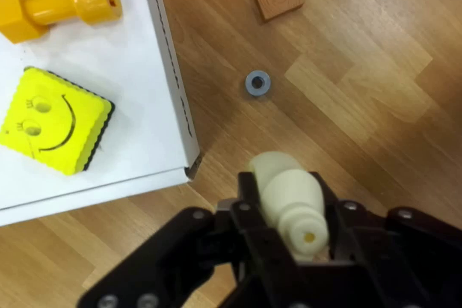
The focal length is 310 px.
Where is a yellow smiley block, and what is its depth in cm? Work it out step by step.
Position in the image: (56, 120)
Edge pixels: (36, 160), (72, 83)
Span in pixels = √((72 - 36)² + (160 - 83)²) = 85 px
True span ≈ 5.0 cm
Distance = focal length × true span / span in pixels = 310 × 5.0 / 85 = 18.2 cm
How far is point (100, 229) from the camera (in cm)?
32.5
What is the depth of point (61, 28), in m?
0.192
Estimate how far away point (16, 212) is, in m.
0.206
